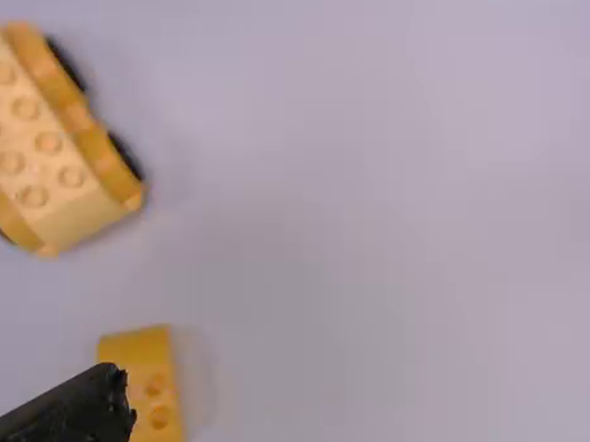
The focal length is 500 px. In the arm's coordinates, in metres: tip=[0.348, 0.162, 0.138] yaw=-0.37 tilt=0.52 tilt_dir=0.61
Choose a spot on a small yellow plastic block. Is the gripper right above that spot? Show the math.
Small yellow plastic block: at (142, 353)
Where the gripper would land: (267, 265)
Error right in the image ≈ -0.060 m
Error up in the image ≈ -0.036 m
Image right, in the arm's axes = (cos(yaw), sin(yaw)) = (cos(-0.37), sin(-0.37)) = (0.932, -0.362)
Image up, in the arm's axes = (-sin(yaw), cos(yaw)) = (0.362, 0.932)
Move = error right · image right + error up · image up = -0.060 · (0.932, -0.362) + (-0.036) · (0.362, 0.932) = (-0.069, -0.012) m
Goal = tip + move = (0.348, 0.162) + (-0.069, -0.012) = (0.279, 0.150) m
Distance to move = √((-0.069)² + (-0.012)²) = 0.070 m
Lined up (within 0.02 m)? 0.070 ≥ 0.02, so no
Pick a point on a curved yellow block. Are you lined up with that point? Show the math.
Curved yellow block: at (56, 182)
Where the gripper would land: (267, 265)
Error right in the image ≈ -0.088 m
Error up in the image ≈ 0.043 m
Image right, in the arm's axes = (cos(yaw), sin(yaw)) = (cos(-0.37), sin(-0.37)) = (0.932, -0.362)
Image up, in the arm's axes = (-sin(yaw), cos(yaw)) = (0.362, 0.932)
Move = error right · image right + error up · image up = -0.088 · (0.932, -0.362) + 0.043 · (0.362, 0.932) = (-0.066, 0.072) m
Goal = tip + move = (0.348, 0.162) + (-0.066, 0.072) = (0.282, 0.234) m
Distance to move = √((-0.066)² + 0.072²) = 0.098 m
Lined up (within 0.02 m)? 0.098 ≥ 0.02, so no
